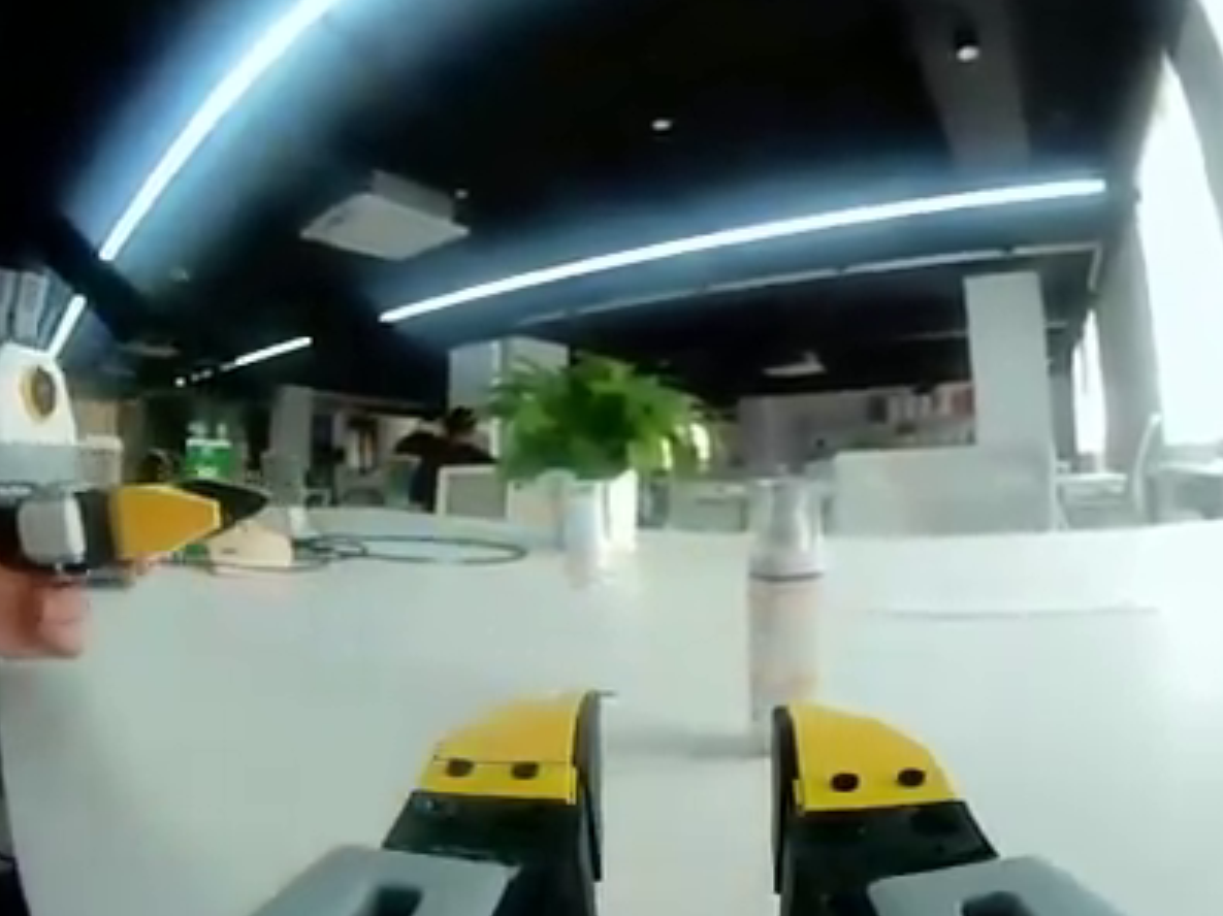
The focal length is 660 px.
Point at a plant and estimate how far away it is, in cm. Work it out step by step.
Pixel: (596, 419)
Edge pixels: (493, 417), (698, 417)
Apparent size = 698 − 493 = 205 px
Real size ≈ 32.0 cm
Distance from the camera = focal length × real size / apparent size = 660 × 32.0 / 205 = 103.0 cm
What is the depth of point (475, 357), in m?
5.26
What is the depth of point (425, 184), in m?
3.56
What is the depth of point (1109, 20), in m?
2.27
